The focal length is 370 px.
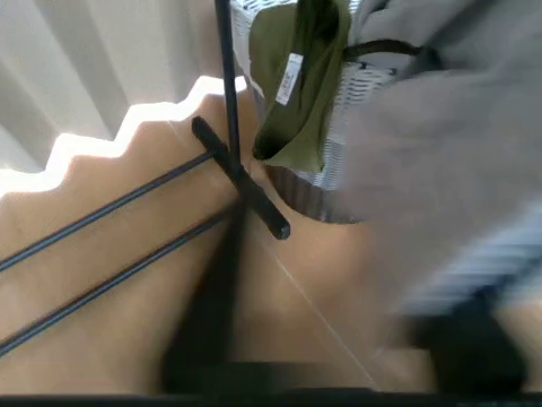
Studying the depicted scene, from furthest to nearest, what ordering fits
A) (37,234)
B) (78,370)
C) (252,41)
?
(37,234) > (78,370) > (252,41)

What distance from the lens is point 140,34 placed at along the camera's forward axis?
76.8 cm

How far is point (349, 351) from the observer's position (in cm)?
72.0

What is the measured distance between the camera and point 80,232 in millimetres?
825

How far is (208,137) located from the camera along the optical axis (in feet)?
3.042

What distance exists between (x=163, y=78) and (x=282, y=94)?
54.1 cm

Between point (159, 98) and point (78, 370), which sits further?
point (159, 98)

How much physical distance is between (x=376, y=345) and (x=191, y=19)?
31.10 inches

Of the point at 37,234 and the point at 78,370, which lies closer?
the point at 78,370

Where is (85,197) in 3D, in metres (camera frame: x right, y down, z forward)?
(-0.427, -0.014, 0.864)

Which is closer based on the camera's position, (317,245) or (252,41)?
(252,41)

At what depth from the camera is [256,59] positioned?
460mm

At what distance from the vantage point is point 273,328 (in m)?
0.737

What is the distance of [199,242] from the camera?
0.816 meters

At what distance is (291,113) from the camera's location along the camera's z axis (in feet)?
1.544

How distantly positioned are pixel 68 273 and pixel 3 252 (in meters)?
0.147

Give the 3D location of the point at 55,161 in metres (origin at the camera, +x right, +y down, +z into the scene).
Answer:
(-0.505, -0.100, 0.885)

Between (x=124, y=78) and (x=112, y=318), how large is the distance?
0.514 m

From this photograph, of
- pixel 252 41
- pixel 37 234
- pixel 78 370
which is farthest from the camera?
pixel 37 234

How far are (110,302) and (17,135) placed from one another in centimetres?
39.1

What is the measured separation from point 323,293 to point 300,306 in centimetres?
5.7

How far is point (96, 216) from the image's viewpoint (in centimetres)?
83.5

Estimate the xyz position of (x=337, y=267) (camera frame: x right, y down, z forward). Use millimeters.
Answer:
(142, 139, 798)
